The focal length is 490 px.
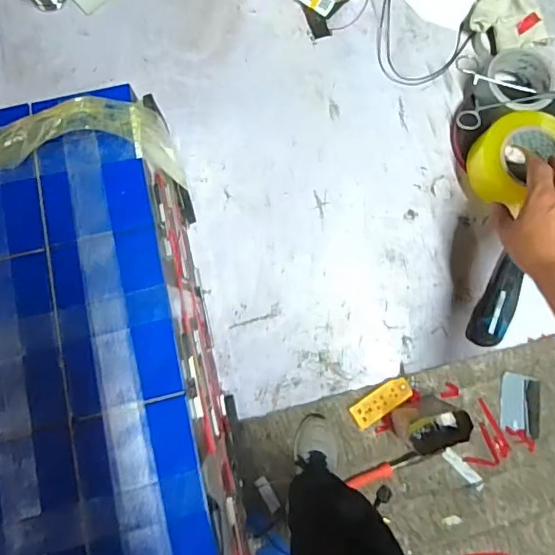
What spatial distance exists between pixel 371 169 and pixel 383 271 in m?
0.146

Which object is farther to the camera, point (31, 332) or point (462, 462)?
point (462, 462)

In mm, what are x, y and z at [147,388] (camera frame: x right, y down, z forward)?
(-112, 92, 433)

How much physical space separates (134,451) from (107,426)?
0.031 m

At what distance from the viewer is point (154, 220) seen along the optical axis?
0.455 metres

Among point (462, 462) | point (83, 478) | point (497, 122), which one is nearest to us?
point (83, 478)

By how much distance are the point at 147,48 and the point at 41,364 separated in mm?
501

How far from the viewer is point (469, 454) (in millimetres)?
1367

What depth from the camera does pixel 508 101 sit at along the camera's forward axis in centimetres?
63.3

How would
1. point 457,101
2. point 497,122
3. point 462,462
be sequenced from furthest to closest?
point 462,462 → point 457,101 → point 497,122

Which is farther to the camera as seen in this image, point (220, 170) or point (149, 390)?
point (220, 170)

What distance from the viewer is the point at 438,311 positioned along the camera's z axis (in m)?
0.672

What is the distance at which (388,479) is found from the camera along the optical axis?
4.471 ft

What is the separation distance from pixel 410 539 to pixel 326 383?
2.956 ft

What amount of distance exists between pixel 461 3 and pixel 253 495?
1210 millimetres

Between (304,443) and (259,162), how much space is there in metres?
0.906

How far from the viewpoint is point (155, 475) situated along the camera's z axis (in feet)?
1.402

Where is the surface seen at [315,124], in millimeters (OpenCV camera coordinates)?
(56, -226, 688)

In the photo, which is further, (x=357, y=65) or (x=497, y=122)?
(x=357, y=65)

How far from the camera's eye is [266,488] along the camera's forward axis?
53.06 inches

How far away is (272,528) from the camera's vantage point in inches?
51.88

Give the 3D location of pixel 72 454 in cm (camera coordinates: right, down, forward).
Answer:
(-17.1, 14.4, 42.9)

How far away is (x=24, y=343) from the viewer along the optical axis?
43.7 cm
